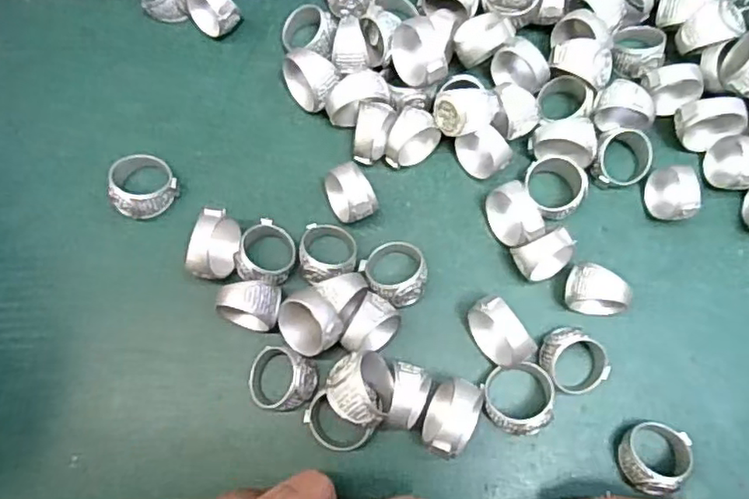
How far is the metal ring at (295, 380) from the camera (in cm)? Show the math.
Edge pixels: (248, 378), (319, 378)
Actual size ≈ 2.8 cm
Size in pixels = 319 - 248 = 71 px
Focal length ≈ 620 px
Distance = focal length × actual size / size in pixels = 620 × 2.8 / 71 = 24.5 cm
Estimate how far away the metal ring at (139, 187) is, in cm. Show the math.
Edge pixels: (107, 187), (179, 187)
Actual size ≈ 3.1 cm
Size in pixels = 179 - 107 = 72 px
Distance = focal length × actual size / size in pixels = 620 × 3.1 / 72 = 26.7 cm
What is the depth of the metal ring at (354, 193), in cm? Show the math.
Edge pixels: (337, 166), (362, 221)
Actual size ≈ 2.6 cm
Size in pixels = √((362 - 337)² + (221 - 166)²) = 60 px
Distance = focal length × actual size / size in pixels = 620 × 2.6 / 60 = 26.9 cm
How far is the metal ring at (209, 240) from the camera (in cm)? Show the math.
Edge pixels: (221, 209), (206, 280)
Actual size ≈ 3.0 cm
Size in pixels = √((221 - 206)² + (280 - 209)²) = 73 px
Distance = focal length × actual size / size in pixels = 620 × 3.0 / 73 = 25.5 cm
